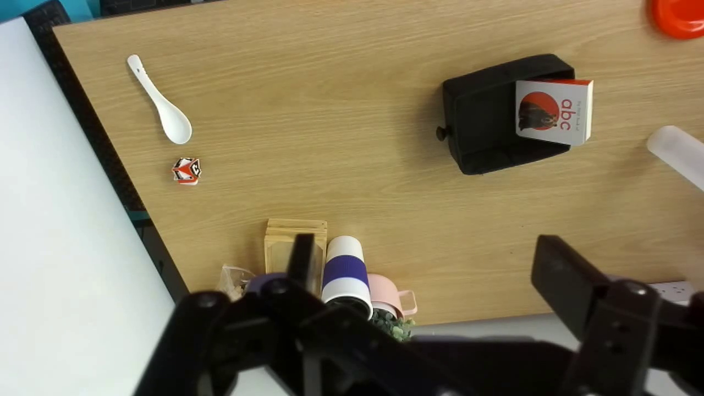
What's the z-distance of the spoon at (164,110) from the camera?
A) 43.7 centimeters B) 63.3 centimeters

B

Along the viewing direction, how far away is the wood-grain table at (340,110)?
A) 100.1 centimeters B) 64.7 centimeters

B

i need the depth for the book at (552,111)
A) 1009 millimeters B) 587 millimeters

B

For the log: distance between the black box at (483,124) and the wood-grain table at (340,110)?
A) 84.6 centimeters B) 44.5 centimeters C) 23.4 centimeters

C

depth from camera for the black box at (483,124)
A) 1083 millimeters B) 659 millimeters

B

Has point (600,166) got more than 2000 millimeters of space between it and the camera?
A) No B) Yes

A

